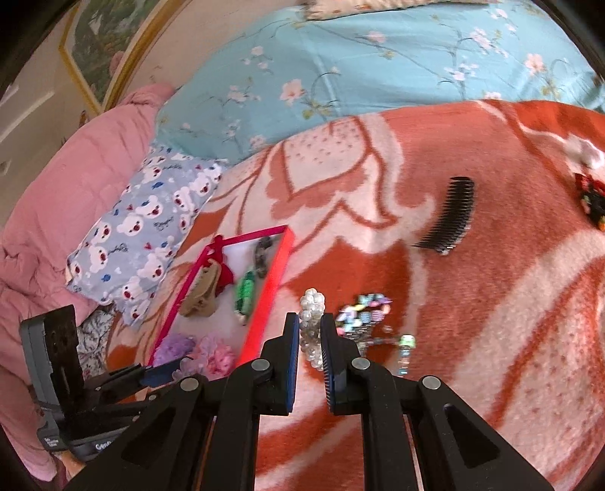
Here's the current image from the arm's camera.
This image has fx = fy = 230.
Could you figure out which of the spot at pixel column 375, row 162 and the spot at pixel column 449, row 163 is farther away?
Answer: spot at pixel column 375, row 162
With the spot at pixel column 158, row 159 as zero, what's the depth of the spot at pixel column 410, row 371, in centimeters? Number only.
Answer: -39.2
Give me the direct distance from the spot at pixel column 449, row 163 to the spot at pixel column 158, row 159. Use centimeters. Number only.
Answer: 74.7
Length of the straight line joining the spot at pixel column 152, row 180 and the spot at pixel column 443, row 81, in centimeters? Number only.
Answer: 74.3
